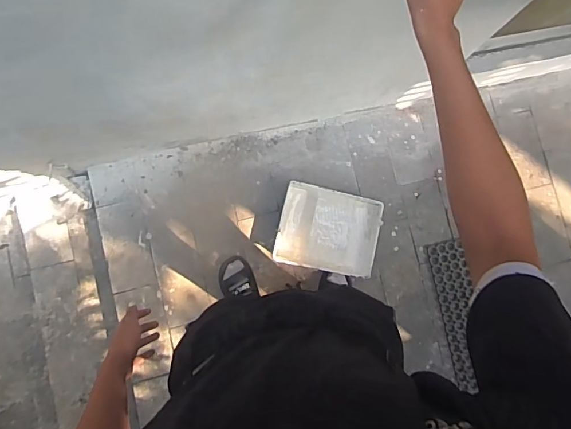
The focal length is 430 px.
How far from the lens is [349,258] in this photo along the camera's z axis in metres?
1.578

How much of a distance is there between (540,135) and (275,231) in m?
1.158

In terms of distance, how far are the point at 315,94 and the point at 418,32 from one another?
115.2 centimetres

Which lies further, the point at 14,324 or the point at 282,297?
the point at 14,324

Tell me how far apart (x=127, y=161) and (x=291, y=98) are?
63.7 centimetres

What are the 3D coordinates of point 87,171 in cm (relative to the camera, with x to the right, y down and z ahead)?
(-70.3, -15.9, 159.9)

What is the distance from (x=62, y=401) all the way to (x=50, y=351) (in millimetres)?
181

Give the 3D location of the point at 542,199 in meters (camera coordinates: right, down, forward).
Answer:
(1.036, -0.059, 1.669)

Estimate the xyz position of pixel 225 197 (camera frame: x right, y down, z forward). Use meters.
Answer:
(-0.214, -0.064, 1.586)

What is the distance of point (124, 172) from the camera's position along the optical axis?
160.1cm

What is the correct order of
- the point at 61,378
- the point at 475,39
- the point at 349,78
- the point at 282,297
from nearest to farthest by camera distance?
the point at 282,297
the point at 475,39
the point at 349,78
the point at 61,378

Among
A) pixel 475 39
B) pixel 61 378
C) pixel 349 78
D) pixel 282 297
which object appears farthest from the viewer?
pixel 61 378

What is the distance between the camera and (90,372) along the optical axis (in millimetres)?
1711

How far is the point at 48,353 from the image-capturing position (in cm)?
170.9

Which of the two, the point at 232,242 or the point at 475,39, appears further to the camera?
the point at 232,242

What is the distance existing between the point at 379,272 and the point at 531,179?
28.10 inches

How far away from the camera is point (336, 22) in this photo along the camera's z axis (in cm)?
143.5

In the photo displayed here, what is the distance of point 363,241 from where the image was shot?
5.181ft

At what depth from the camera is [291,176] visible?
1.599m

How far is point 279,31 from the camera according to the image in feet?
4.846

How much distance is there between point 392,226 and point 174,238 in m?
0.804

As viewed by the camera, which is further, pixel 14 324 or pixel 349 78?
pixel 14 324

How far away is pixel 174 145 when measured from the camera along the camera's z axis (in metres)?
1.622
